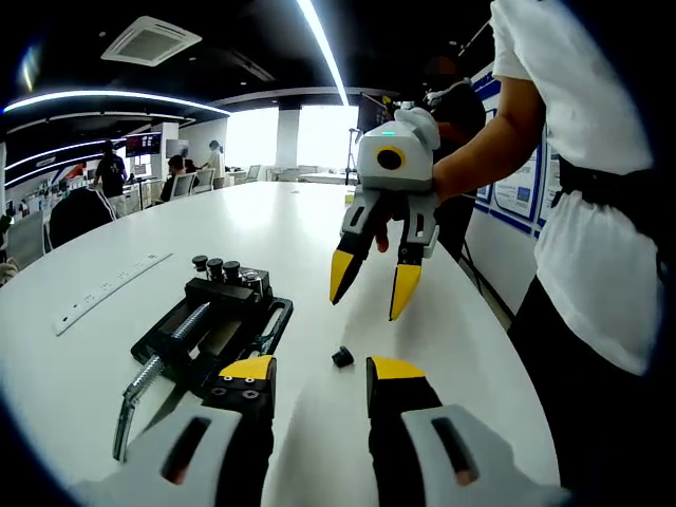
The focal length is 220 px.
* **the point at (297, 340) camera range:** 21.0 cm.
* **the point at (431, 371) depth:** 17.3 cm.
* **the point at (329, 381) distance to camera:** 16.5 cm.
* **the point at (249, 353) to the point at (334, 150) straight line:** 555.9 cm.
* **depth at the point at (469, 182):** 23.8 cm.
* **lens-to-point at (263, 296) distance:** 23.2 cm.
